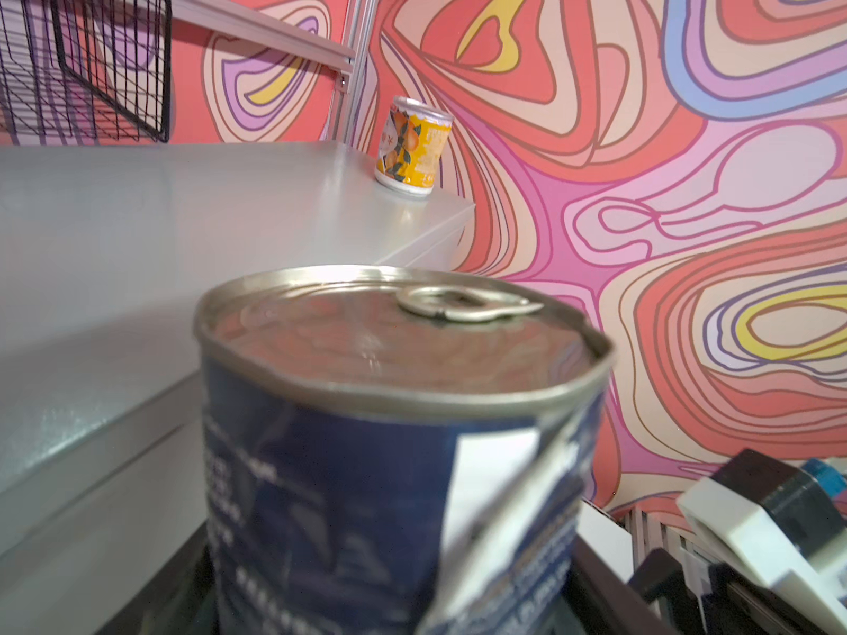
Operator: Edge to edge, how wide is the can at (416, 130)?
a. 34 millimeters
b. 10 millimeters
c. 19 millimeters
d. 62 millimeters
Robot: d
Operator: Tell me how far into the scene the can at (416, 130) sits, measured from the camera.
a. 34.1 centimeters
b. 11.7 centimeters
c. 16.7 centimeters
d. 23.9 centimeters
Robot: a
